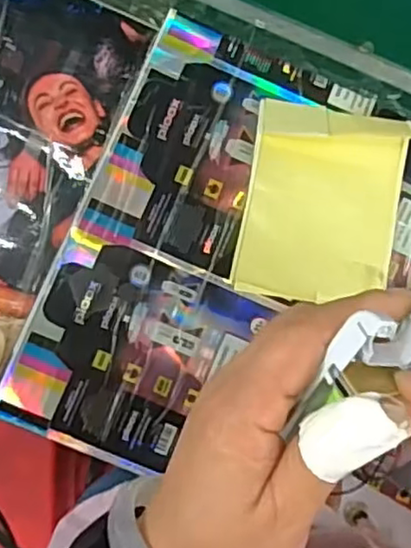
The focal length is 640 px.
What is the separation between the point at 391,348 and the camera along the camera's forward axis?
0.789ft

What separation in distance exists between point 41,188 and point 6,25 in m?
0.123

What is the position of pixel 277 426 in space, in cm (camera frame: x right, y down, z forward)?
(2.5, 5.2, 22.9)

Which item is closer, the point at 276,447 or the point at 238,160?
the point at 276,447

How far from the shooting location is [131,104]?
463 mm

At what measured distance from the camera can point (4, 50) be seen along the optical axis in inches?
17.93

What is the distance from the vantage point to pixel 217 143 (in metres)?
0.468

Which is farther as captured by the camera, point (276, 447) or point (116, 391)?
point (116, 391)

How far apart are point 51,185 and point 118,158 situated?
2.08 inches

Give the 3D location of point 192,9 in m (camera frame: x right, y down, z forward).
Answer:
(-0.010, -0.197, 0.460)

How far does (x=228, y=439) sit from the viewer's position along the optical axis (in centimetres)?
22.2

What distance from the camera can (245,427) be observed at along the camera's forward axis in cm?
22.2

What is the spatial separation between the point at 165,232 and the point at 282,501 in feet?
0.891

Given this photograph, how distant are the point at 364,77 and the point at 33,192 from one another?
0.863ft

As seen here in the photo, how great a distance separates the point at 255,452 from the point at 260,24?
348mm

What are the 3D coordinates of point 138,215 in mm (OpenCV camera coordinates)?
(-49, -43, 466)

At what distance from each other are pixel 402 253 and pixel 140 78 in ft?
0.775

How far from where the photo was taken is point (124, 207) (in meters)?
0.465

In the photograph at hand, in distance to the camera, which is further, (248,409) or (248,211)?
(248,211)

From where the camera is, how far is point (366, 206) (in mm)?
456

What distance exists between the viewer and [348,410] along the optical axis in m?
0.213
